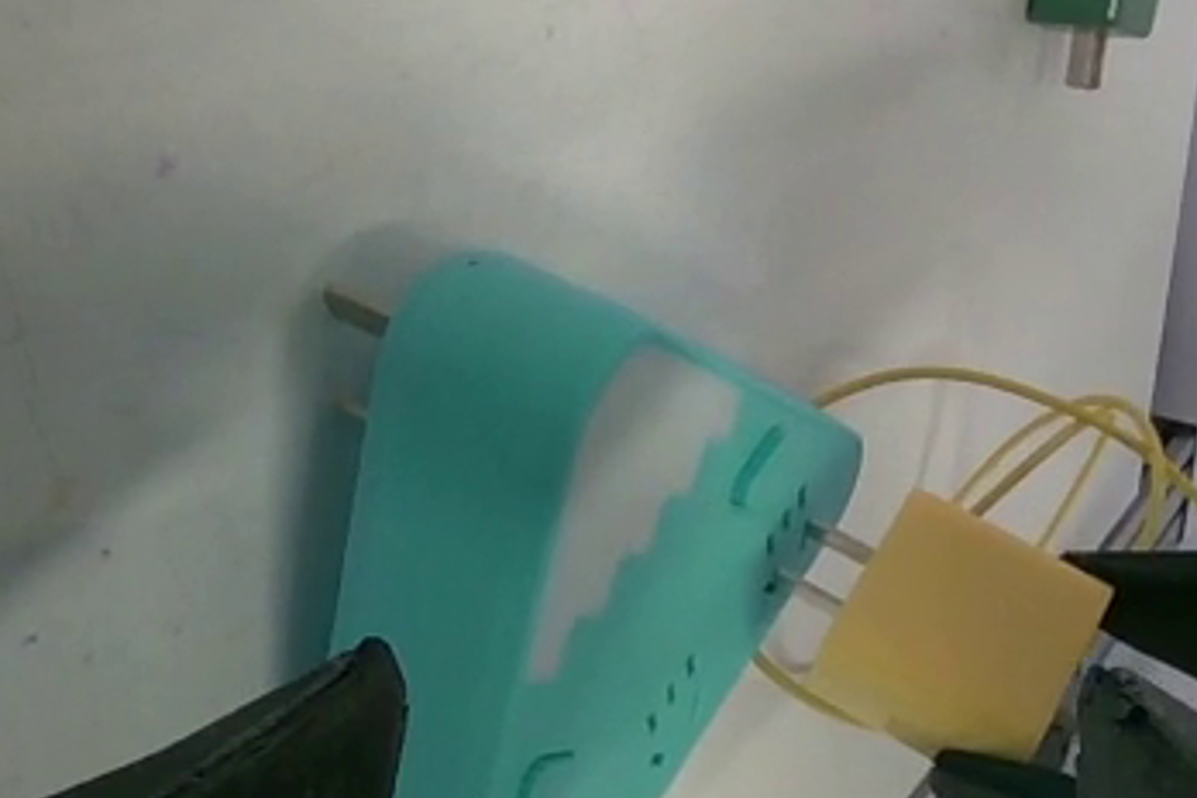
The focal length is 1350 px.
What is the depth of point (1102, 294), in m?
0.519
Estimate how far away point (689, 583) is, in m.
0.222
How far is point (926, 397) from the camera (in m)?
0.394
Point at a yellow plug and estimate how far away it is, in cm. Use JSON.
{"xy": [957, 638], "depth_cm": 23.9}
